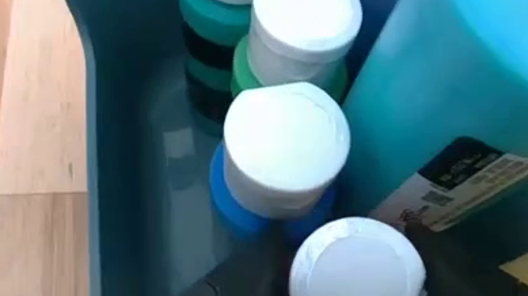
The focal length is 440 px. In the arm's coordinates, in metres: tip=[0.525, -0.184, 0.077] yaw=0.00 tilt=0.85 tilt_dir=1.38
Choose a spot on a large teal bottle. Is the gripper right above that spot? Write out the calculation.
Large teal bottle: at (517, 72)
Where the gripper would land: (352, 271)
Gap right in the picture ≈ 0.009 m
Gap up in the picture ≈ 0.014 m
Picture right, in the arm's axes = (cos(yaw), sin(yaw)) = (cos(0.00), sin(0.00)) = (1.000, 0.000)
Picture up, in the arm's axes = (-sin(yaw), cos(yaw)) = (0.000, 1.000)
Move = gap right × picture right + gap up × picture up = 0.009 × (1.000, 0.000) + 0.014 × (0.000, 1.000) = (0.009, 0.014) m
New position = tip + move = (0.525, -0.184) + (0.009, 0.014) = (0.534, -0.170) m
Length of the move = √(0.009² + 0.014²) = 0.017 m
Lined up (within 0.02 m)? 0.017 < 0.02, so yes
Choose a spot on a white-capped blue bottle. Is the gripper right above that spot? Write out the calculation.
White-capped blue bottle: at (284, 151)
Where the gripper would land: (352, 271)
Gap right in the picture ≈ -0.021 m
Gap up in the picture ≈ 0.018 m
Picture right, in the arm's axes = (cos(yaw), sin(yaw)) = (cos(0.00), sin(0.00)) = (1.000, 0.000)
Picture up, in the arm's axes = (-sin(yaw), cos(yaw)) = (0.000, 1.000)
Move = gap right × picture right + gap up × picture up = -0.021 × (1.000, 0.000) + 0.018 × (0.000, 1.000) = (-0.021, 0.018) m
New position = tip + move = (0.525, -0.184) + (-0.021, 0.018) = (0.504, -0.166) m
Length of the move = √((-0.021)² + 0.018²) = 0.028 m
Lined up (within 0.02 m)? 0.028 ≥ 0.02, so no
